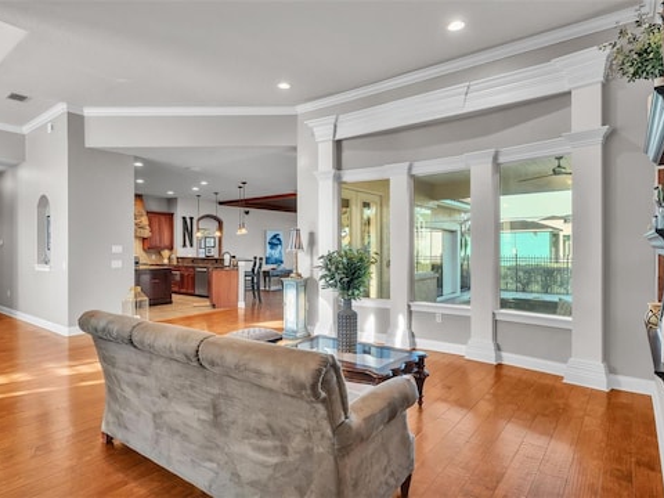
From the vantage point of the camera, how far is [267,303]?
9722 millimetres

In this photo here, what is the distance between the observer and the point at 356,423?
166 cm

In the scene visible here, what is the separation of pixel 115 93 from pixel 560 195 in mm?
5597

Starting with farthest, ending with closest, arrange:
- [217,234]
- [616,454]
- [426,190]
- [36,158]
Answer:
1. [217,234]
2. [36,158]
3. [426,190]
4. [616,454]

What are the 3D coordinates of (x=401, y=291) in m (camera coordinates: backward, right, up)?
(-5.30, 0.88, -0.53)

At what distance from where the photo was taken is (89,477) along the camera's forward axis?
2315 mm

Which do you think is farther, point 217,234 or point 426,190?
point 217,234

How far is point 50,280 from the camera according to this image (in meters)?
6.52

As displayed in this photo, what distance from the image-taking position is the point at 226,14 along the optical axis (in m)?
3.68

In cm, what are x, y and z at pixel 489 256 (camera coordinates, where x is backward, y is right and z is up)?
(-461, 172, -8)

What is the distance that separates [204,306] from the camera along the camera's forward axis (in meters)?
9.00

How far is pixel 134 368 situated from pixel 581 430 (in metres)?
2.98

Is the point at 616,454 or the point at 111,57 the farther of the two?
the point at 111,57

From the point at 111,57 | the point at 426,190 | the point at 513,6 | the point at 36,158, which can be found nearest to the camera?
the point at 513,6

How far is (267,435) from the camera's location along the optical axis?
1.74 metres

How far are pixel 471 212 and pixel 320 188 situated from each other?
2.07m

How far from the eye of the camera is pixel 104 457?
2547mm

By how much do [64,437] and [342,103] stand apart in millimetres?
4743

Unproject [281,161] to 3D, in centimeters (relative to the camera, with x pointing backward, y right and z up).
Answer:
(-790, -96, 166)

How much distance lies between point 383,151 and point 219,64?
2.24m

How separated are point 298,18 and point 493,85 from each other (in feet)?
6.99

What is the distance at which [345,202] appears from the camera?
5.89 m

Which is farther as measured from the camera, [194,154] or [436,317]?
[194,154]
